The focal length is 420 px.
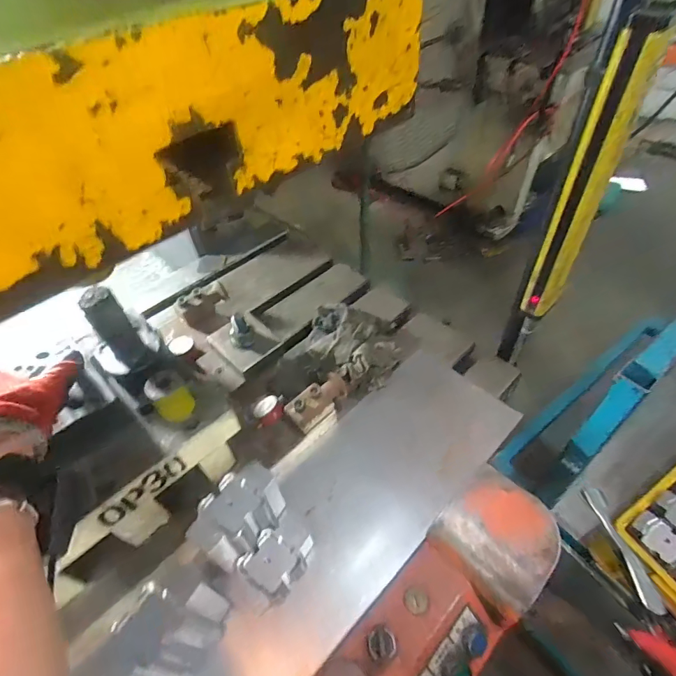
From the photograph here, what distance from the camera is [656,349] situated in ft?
1.776

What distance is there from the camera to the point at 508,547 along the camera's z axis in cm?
47.2

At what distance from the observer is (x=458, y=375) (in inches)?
26.67

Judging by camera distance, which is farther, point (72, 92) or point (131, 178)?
point (131, 178)

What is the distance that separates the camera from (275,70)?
20.2 centimetres

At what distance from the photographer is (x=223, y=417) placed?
51.4 cm

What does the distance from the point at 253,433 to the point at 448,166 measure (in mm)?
2138

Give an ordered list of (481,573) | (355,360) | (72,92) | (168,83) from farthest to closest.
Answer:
(355,360)
(481,573)
(168,83)
(72,92)

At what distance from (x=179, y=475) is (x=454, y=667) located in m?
0.380

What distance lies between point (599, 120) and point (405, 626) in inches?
22.60

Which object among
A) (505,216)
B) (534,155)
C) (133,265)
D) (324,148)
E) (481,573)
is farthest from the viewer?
(505,216)

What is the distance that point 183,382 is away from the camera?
48.7cm

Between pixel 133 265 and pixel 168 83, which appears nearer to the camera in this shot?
pixel 168 83

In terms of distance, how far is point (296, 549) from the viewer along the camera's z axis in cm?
48.1

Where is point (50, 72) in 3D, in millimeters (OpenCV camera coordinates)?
(-97, -90, 147)

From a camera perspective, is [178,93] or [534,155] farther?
[534,155]

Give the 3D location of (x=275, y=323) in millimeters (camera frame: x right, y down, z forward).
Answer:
(-112, -25, 760)

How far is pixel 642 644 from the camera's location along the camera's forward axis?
40.3cm

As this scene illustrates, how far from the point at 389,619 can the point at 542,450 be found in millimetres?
882

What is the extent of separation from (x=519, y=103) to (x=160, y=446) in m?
1.884

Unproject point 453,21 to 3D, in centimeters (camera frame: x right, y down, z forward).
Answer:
(52.1, -141.8, 188.8)

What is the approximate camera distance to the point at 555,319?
52.06 inches

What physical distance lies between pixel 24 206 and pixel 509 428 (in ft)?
1.968
